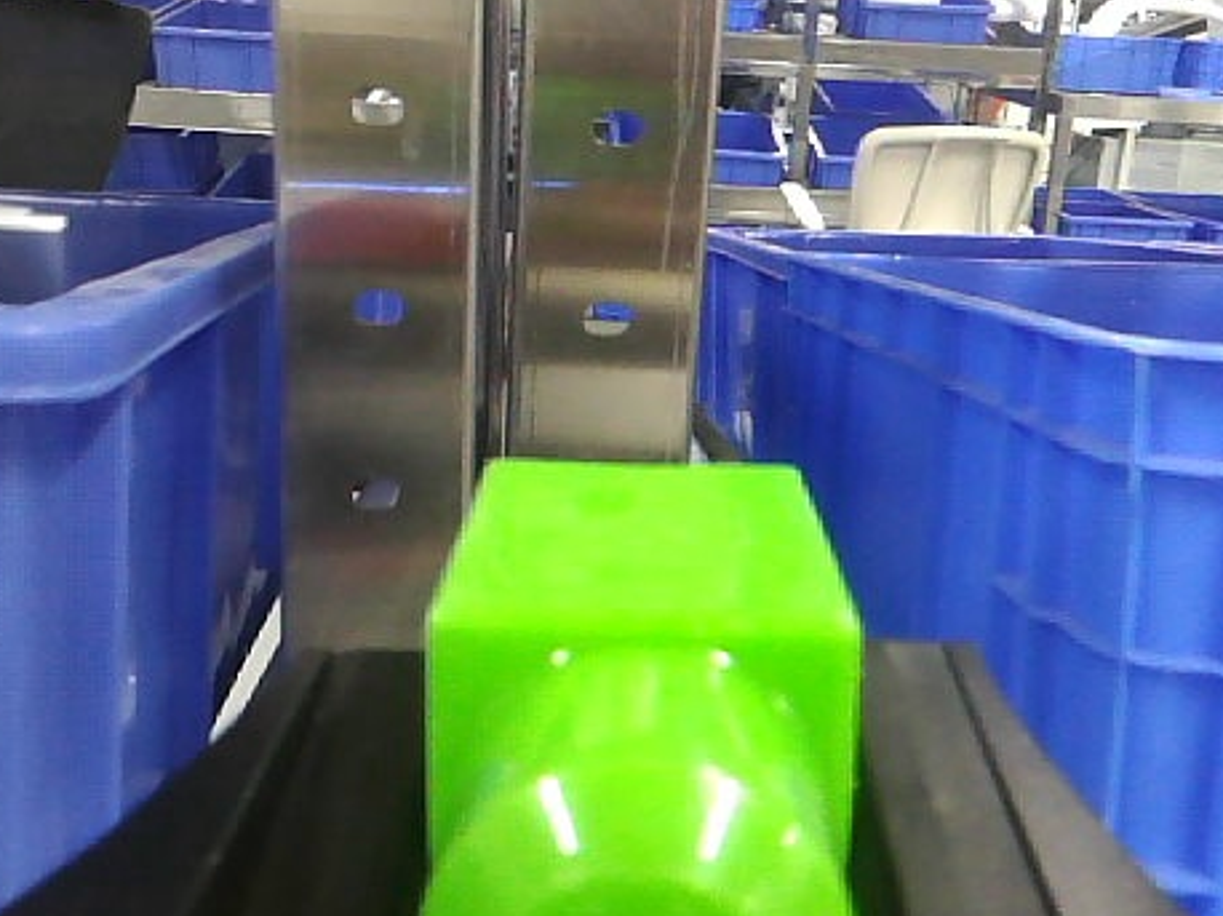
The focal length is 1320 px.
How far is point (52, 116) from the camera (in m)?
2.320
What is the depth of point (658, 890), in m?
0.076
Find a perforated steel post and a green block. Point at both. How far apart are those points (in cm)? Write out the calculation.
Perforated steel post: at (578, 217), depth ≈ 31.5 cm
Green block: at (644, 802), depth ≈ 7.9 cm
Difference in the image plane ≈ 6.1 cm
Depth difference = 31.5 − 7.9 = 23.6 cm
Straight-line distance = √(difference in the image plane² + depth difference²) = √(6.1² + 23.6²) = 24.4 cm
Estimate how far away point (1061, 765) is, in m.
0.353
